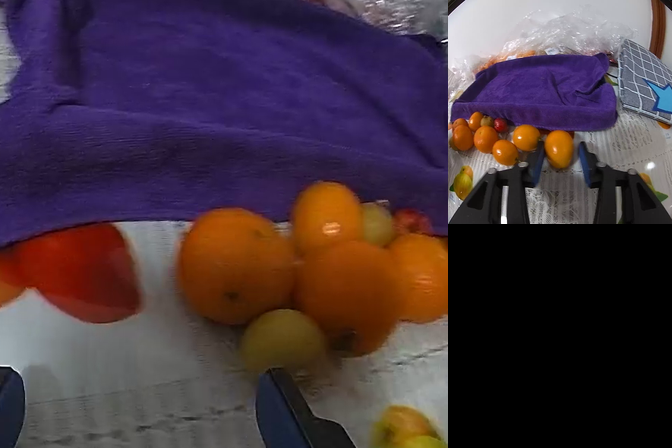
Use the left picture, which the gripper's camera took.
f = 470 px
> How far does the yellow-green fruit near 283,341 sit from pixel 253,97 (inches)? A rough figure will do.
7in.
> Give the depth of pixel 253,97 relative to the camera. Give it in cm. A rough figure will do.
27cm.
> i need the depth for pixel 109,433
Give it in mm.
121mm.
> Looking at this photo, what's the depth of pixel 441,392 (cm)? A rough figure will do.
18cm.
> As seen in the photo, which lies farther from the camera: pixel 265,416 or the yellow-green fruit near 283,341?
The yellow-green fruit near 283,341.
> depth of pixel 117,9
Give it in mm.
290mm.
